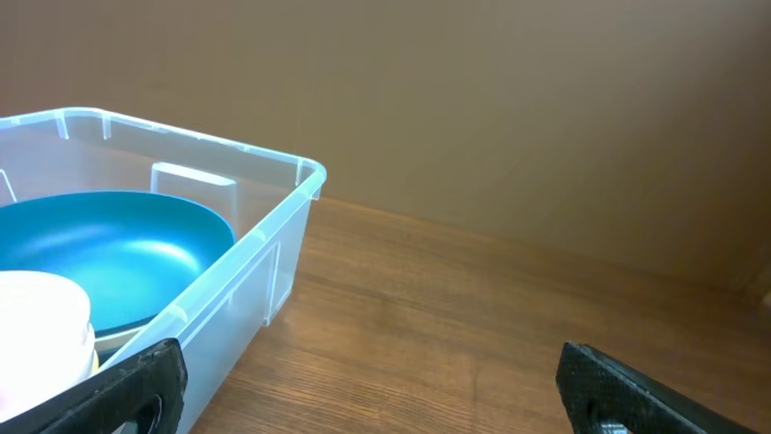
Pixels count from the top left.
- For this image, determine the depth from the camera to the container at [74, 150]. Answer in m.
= 0.389
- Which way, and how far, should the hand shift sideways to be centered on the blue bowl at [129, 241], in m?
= 0.244 left
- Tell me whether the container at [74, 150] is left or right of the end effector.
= left
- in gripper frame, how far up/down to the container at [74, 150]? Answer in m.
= 0.031 down
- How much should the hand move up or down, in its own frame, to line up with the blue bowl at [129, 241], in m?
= 0.106 down
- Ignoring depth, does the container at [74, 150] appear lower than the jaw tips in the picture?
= no
